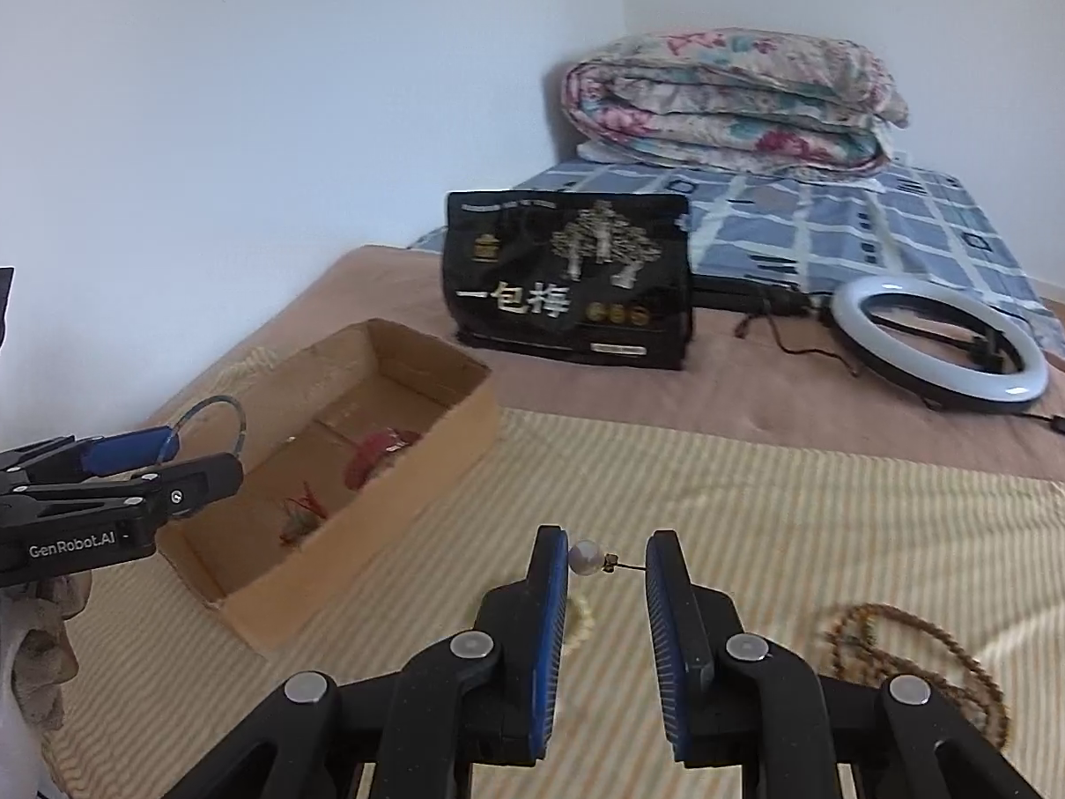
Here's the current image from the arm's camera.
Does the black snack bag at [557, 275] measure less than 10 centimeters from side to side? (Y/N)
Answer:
N.
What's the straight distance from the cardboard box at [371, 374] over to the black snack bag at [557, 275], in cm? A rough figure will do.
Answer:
20 centimeters.
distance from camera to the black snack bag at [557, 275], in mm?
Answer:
484 millimeters.
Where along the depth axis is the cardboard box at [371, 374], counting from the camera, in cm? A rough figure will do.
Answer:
48 centimeters.
